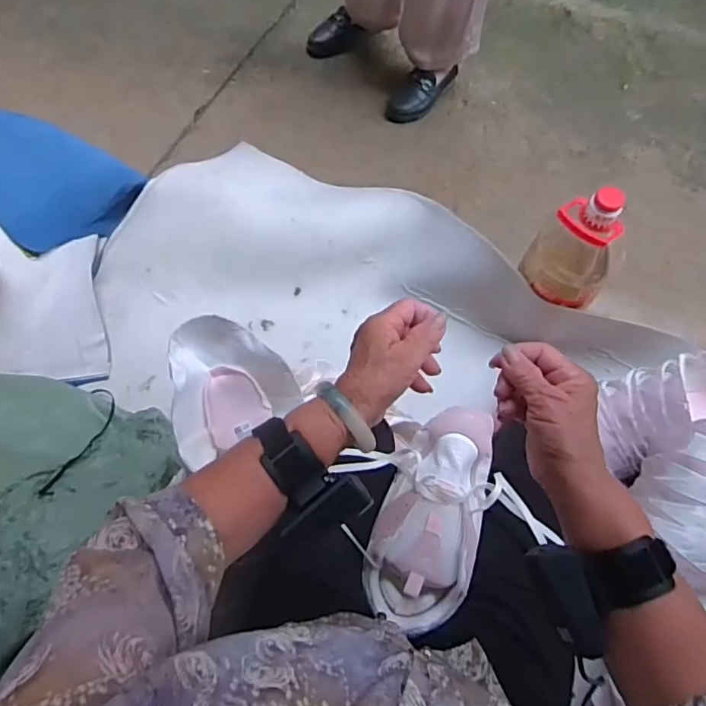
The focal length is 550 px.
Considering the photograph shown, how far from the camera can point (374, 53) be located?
4.748 ft

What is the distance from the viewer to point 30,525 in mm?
729

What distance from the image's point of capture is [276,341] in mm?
1100

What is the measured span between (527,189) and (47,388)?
1.09 metres

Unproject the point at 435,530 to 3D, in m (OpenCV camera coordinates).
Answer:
(0.087, 0.186, 0.573)

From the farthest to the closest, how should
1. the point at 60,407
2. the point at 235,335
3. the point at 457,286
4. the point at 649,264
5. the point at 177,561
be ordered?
the point at 649,264 → the point at 457,286 → the point at 60,407 → the point at 235,335 → the point at 177,561

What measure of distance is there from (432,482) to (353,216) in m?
0.65

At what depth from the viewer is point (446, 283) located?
1097mm

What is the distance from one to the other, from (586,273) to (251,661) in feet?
2.55

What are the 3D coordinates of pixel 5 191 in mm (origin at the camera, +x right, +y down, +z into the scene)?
(-728, -339, 1147)

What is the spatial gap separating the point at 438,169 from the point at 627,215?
1.506 feet

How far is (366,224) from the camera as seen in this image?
1.09 meters

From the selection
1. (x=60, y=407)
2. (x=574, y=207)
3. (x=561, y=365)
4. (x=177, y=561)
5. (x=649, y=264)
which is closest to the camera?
(x=177, y=561)

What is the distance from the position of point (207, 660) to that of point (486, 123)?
1.36 metres

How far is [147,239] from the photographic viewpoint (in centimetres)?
112.4

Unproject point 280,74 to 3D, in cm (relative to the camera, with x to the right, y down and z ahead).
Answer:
(-18.5, -71.4, 140.3)

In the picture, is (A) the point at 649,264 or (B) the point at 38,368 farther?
(A) the point at 649,264

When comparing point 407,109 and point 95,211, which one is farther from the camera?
point 407,109

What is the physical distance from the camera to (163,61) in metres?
1.43

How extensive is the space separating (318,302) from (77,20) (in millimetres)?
1112

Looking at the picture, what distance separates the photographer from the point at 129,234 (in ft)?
3.70

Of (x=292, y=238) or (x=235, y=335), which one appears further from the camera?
(x=292, y=238)

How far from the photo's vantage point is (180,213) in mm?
1134
